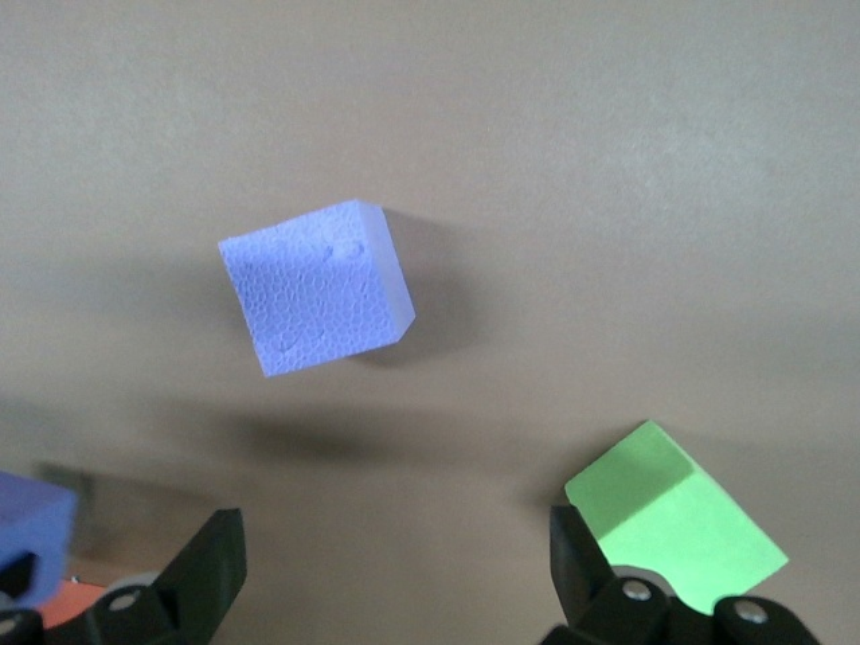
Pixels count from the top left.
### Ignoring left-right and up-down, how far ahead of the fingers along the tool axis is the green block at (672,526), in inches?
1.9

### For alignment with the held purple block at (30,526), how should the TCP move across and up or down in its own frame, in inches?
6.6 left, 1.4 down

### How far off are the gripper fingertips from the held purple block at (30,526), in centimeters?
18.1

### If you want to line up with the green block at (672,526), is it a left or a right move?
right

